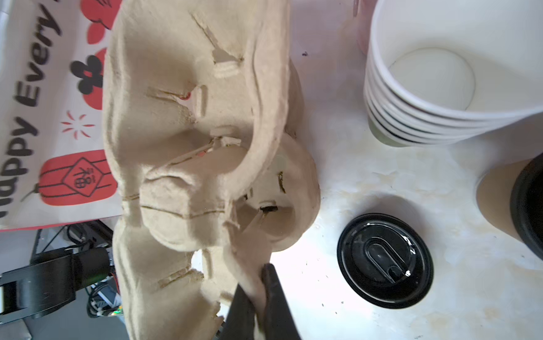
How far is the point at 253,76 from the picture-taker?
7.4cm

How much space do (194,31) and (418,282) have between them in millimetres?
284

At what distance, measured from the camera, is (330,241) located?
28.7cm

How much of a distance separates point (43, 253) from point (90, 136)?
303 millimetres

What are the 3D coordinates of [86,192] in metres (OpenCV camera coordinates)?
(-0.167, 0.019, 0.179)

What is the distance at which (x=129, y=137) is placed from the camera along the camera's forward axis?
11.7cm

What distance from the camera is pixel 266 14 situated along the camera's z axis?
7.2 cm

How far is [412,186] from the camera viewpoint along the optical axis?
259mm

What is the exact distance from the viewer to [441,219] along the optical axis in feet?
0.818

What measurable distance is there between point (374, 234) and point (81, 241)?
584mm

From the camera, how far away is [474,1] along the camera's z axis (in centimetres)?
11.9

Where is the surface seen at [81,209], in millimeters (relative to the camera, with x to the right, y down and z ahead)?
(-171, 33, 179)

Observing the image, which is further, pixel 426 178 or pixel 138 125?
pixel 426 178

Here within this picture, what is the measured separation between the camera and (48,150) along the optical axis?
0.151 m

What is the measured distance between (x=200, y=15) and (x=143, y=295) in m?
0.139

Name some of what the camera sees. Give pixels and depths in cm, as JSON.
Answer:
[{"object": "paper bag", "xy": [34, 115], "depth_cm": 13.6}, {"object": "loose black lid", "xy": [385, 260], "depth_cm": 25.0}, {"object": "small tan cup", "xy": [501, 202], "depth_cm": 19.6}]

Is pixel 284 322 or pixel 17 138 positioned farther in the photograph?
pixel 17 138

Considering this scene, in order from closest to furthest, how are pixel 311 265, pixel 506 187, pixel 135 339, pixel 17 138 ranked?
pixel 135 339
pixel 17 138
pixel 506 187
pixel 311 265
